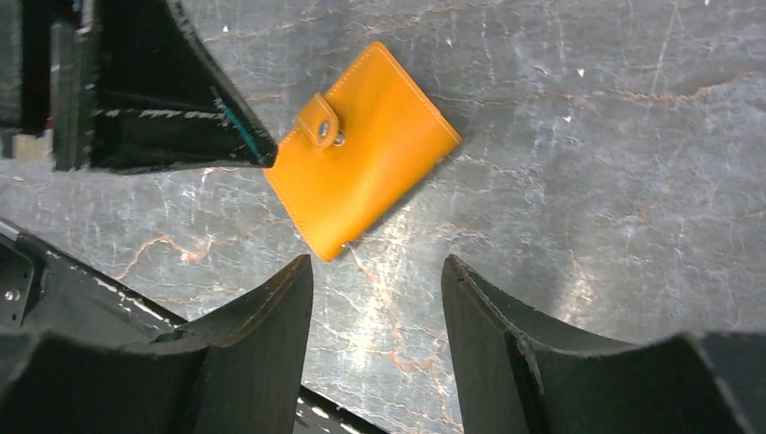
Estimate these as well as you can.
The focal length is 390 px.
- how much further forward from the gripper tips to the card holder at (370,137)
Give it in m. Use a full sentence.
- Along the gripper's pointing direction, the card holder lies ahead of the fingertips by 0.087 m.
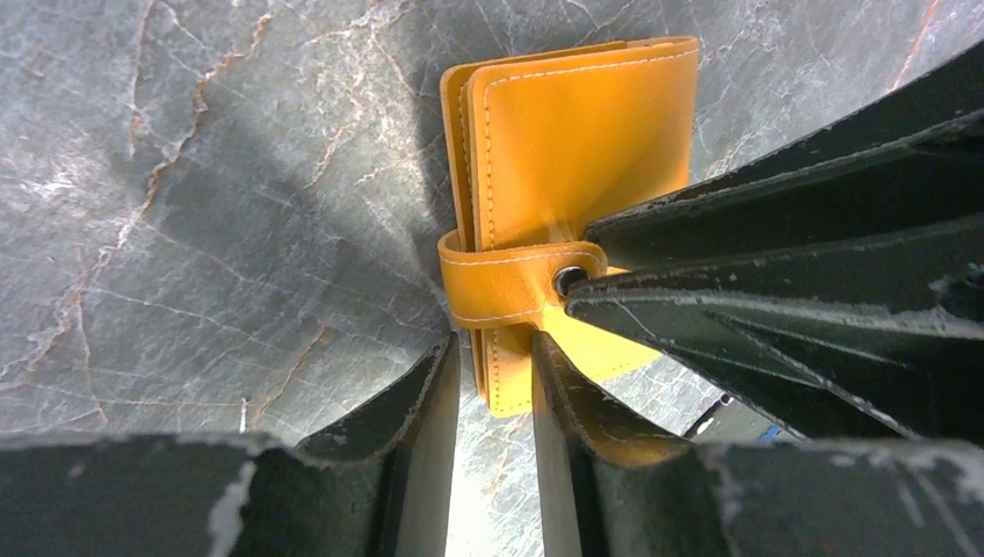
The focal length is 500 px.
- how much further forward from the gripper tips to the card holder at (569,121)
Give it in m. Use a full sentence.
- Along the gripper's pointing direction, the card holder lies ahead of the fingertips by 0.025 m.
